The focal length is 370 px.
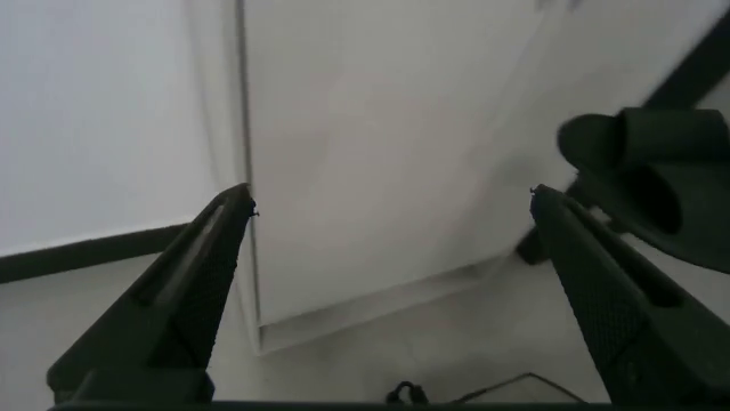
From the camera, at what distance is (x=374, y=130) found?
34.4cm

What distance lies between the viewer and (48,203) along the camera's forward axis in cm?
58.9

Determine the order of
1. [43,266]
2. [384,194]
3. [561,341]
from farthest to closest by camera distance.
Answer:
[561,341]
[43,266]
[384,194]

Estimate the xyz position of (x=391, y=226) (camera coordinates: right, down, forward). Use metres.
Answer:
(0.041, 0.020, 0.491)

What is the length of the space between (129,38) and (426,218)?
450 millimetres

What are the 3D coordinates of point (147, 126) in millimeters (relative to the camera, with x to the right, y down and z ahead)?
(-323, -130, 559)

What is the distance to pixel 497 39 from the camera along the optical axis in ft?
1.046

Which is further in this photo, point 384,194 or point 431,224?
point 431,224

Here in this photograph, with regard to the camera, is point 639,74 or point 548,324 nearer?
point 639,74

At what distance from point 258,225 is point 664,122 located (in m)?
0.367

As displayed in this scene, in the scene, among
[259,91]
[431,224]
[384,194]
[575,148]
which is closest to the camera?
[259,91]

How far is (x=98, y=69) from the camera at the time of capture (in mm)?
478

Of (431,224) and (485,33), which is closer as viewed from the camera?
(485,33)

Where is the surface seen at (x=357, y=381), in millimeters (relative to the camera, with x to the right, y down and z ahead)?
(-6, 317, 688)

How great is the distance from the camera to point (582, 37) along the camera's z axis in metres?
0.363

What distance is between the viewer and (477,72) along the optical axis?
13.35 inches

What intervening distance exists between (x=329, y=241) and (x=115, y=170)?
394mm

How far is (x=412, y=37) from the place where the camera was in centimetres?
28.4

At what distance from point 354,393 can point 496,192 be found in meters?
0.437

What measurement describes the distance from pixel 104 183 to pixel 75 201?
0.190 feet

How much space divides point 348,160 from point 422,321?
536 millimetres

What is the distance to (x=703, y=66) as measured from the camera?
1.506ft

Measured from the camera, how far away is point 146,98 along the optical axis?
20.82 inches
